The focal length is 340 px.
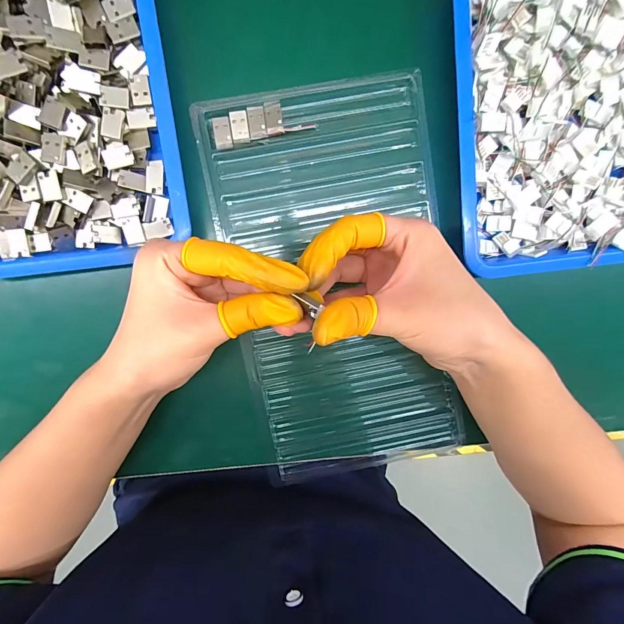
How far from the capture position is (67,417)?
0.20m

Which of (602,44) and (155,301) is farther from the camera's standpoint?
(602,44)

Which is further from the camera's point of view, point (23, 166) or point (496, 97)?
point (496, 97)

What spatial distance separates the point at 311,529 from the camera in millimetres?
253

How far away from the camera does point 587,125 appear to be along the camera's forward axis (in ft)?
0.82

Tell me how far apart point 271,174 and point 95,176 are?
116 millimetres

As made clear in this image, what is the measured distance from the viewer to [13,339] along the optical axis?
260 mm

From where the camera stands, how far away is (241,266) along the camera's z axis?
0.545 feet

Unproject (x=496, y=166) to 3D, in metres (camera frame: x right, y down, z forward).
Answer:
(0.134, -0.105, 0.249)

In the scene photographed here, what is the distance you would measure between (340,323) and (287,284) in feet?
0.10

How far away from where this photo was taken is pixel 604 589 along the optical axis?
20.6 centimetres

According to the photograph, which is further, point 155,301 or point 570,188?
point 570,188

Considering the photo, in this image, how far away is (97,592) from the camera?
0.20 m

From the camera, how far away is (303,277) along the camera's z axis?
164mm

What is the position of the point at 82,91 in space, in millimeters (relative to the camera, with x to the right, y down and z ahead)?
(-143, -137, 215)

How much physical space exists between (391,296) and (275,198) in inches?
5.02

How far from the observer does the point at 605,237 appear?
0.821ft

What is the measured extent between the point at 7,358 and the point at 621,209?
478 millimetres

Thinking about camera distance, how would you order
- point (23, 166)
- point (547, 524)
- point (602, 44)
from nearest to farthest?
point (23, 166), point (602, 44), point (547, 524)

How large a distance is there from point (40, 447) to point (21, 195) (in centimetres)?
15.6

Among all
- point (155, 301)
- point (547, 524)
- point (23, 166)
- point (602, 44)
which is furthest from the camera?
point (547, 524)

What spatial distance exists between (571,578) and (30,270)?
1.334 feet

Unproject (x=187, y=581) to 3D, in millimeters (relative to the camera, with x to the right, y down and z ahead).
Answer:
(-75, 164, 209)
